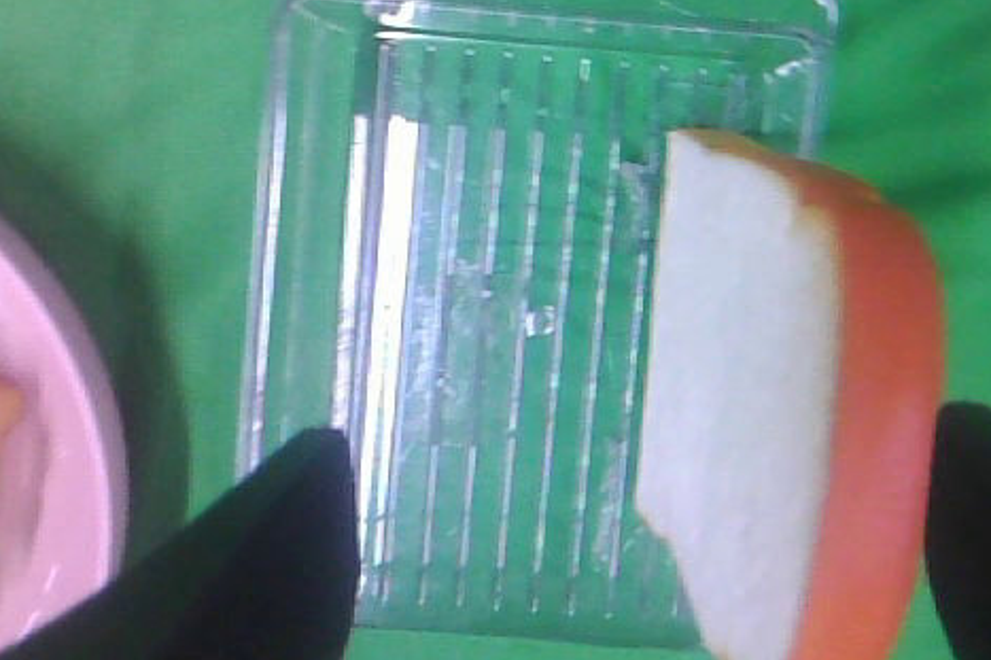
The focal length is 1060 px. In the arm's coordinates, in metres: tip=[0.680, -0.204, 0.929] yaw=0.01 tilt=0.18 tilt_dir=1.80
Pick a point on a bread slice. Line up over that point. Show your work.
Bread slice: at (792, 380)
Spot straight below the gripper: (637, 205)
Gap right in the image ≈ 0.028 m
Gap up in the image ≈ -0.009 m
Image right, in the arm's axes = (cos(yaw), sin(yaw)) = (cos(0.01), sin(0.01)) = (1.000, 0.010)
Image up, in the arm's axes = (-sin(yaw), cos(yaw)) = (-0.010, 1.000)
Move = gap right × image right + gap up × image up = 0.028 × (1.000, 0.010) + (-0.009) × (-0.010, 1.000) = (0.028, -0.009) m
Goal = tip + move = (0.680, -0.204) + (0.028, -0.009) = (0.708, -0.213) m
Length of the move = √(0.028² + (-0.009)²) = 0.029 m
Lined up already (within 0.02 m)? 0.029 ≥ 0.02, so no
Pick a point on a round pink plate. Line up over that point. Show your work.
Round pink plate: at (15, 327)
Spot straight below the gripper: (637, 205)
Gap right in the image ≈ -0.173 m
Gap up in the image ≈ -0.035 m
Image right, in the arm's axes = (cos(yaw), sin(yaw)) = (cos(0.01), sin(0.01)) = (1.000, 0.010)
Image up, in the arm's axes = (-sin(yaw), cos(yaw)) = (-0.010, 1.000)
Move = gap right × image right + gap up × image up = -0.173 × (1.000, 0.010) + (-0.035) × (-0.010, 1.000) = (-0.173, -0.037) m
Goal = tip + move = (0.680, -0.204) + (-0.173, -0.037) = (0.507, -0.241) m
Length of the move = √((-0.173)² + (-0.037)²) = 0.177 m
Lined up already (within 0.02 m)? 0.177 ≥ 0.02, so no
